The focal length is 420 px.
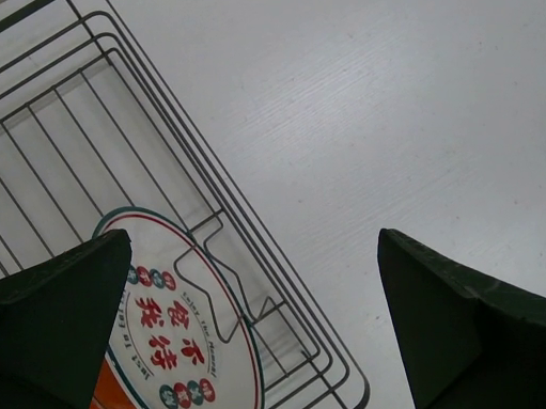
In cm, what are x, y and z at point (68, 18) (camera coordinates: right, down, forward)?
(-20.9, -19.0, 41.6)

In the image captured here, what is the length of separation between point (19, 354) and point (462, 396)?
0.306 ft

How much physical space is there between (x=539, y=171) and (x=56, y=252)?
51.6 centimetres

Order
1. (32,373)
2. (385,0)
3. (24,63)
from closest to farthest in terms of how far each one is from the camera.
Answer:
(32,373) → (24,63) → (385,0)

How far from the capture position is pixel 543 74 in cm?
45.5

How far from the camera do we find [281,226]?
0.43 meters

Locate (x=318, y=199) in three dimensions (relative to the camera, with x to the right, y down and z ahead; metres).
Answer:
(0.048, -0.006, 0.437)

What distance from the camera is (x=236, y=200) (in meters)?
0.43

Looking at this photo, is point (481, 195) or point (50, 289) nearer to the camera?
point (50, 289)

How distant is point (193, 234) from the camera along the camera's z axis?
0.42 metres

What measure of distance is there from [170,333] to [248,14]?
0.32 meters

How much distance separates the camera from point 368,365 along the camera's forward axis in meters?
0.44

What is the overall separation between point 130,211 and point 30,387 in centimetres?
26.6

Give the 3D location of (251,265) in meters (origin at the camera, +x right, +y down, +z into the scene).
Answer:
(-0.022, 0.062, 0.432)

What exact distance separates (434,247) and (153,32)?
1.214 ft

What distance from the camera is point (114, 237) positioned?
0.14m

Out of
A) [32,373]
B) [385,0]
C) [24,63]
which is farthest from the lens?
[385,0]

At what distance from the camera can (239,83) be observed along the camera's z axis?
1.410 feet

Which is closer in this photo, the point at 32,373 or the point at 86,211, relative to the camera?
the point at 32,373

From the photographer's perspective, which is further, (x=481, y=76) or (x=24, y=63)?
(x=481, y=76)

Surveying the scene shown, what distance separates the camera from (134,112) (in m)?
0.42

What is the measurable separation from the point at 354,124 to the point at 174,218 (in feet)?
0.69

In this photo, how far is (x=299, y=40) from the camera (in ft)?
1.43
